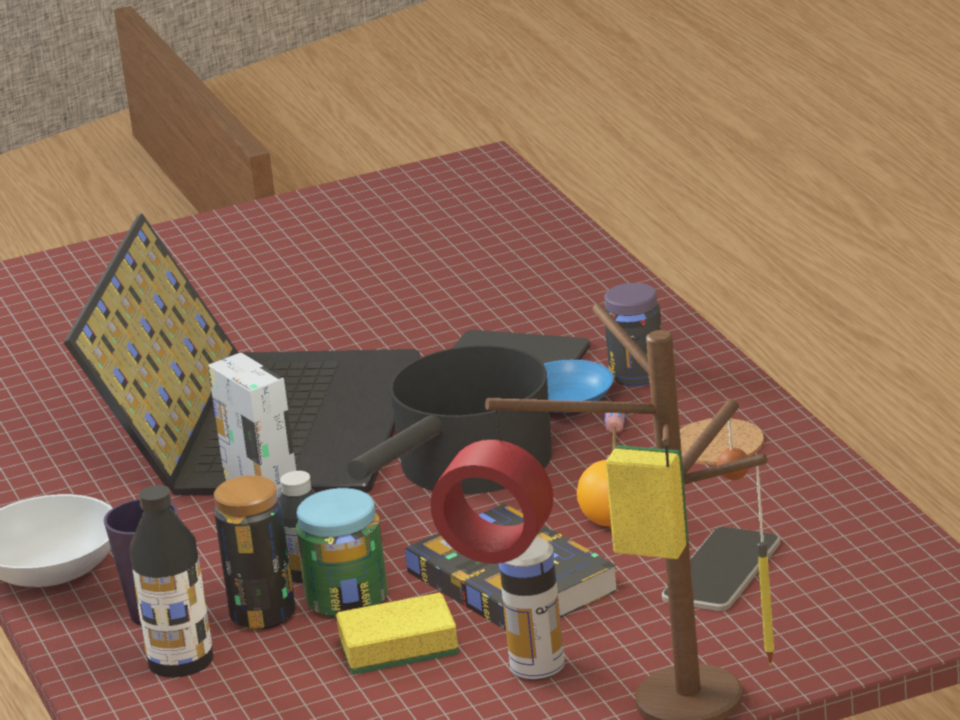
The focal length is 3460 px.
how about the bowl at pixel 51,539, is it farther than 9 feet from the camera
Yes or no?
yes
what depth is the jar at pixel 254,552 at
11.3 feet
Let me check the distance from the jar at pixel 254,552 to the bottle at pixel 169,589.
0.4 feet
